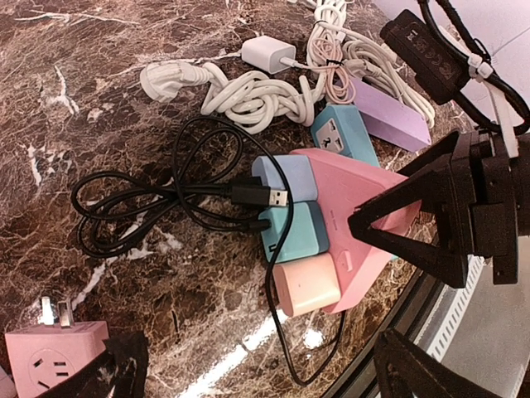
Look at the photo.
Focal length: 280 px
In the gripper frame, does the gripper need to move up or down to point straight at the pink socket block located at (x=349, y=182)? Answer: Up.
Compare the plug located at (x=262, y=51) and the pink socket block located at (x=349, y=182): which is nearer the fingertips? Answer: The pink socket block.
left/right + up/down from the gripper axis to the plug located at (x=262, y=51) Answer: 0.1 cm right / 11.8 cm up.
